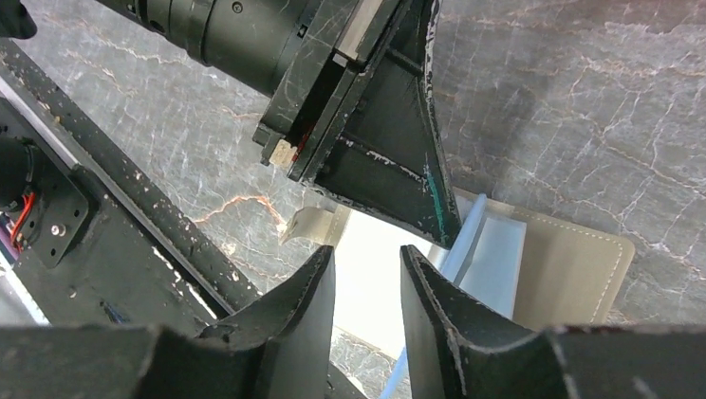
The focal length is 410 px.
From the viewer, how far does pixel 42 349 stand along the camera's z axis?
3.4 centimetres

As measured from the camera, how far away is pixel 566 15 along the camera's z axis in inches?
8.69

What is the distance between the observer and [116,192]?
0.350 m

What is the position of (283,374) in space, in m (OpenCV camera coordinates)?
(-0.010, 0.026, 0.061)

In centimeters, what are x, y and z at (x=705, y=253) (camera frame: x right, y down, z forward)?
(16.4, 2.5, 18.1)

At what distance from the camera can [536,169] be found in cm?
21.6

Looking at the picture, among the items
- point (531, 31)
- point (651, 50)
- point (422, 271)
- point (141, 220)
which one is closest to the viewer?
point (422, 271)

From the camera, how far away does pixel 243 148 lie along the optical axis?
0.297 m

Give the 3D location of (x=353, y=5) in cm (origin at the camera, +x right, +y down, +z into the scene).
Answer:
(0.0, -6.3, 13.4)

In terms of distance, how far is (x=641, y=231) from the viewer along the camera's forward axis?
0.193 m

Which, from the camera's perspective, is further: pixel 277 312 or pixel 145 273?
pixel 145 273

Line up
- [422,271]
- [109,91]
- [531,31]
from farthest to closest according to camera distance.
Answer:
[109,91]
[531,31]
[422,271]

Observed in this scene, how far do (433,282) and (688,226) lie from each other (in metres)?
0.162

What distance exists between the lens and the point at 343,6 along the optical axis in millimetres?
134

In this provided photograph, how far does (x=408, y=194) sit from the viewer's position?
182 millimetres

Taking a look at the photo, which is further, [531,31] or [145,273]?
[145,273]

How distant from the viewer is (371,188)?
0.178 meters

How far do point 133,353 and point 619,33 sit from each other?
256 mm

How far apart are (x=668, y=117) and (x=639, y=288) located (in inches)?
3.39

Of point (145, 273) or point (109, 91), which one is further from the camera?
point (109, 91)

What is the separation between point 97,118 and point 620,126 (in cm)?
39.7

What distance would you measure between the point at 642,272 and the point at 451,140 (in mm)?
118

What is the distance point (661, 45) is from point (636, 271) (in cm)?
11.5
